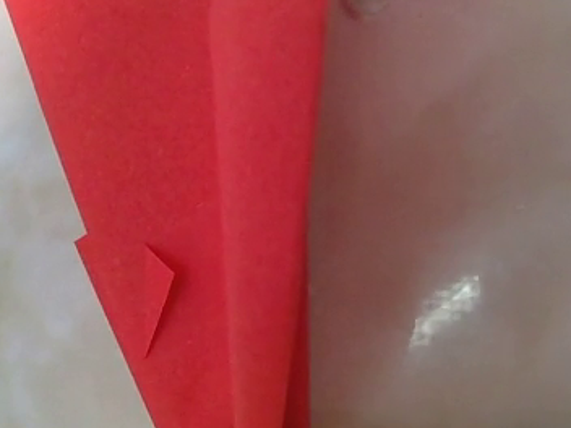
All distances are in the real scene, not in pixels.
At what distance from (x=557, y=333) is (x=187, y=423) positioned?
0.185 ft

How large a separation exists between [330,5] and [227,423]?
0.065 meters

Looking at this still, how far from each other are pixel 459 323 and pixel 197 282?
0.040 metres

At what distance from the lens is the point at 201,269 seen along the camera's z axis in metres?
0.100

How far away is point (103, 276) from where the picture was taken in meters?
0.107

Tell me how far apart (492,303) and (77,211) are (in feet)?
0.227

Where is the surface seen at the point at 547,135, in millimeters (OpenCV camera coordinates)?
(34, -10, 84)

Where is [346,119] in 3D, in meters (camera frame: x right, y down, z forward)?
(0.009, -0.014, 0.093)

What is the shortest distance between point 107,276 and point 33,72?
0.131 feet

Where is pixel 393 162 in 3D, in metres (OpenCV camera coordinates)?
(0.015, -0.007, 0.091)

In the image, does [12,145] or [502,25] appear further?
[12,145]

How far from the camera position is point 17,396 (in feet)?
0.373

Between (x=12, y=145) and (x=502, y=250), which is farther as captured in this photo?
(x=12, y=145)

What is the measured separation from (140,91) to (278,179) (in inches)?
1.16

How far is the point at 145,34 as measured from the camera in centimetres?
10.5

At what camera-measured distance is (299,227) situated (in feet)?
0.305

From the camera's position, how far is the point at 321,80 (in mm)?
95

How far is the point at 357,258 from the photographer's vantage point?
3.63 inches

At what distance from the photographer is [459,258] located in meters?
0.087

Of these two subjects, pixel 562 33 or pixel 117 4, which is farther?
pixel 117 4

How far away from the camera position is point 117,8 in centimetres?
10.7
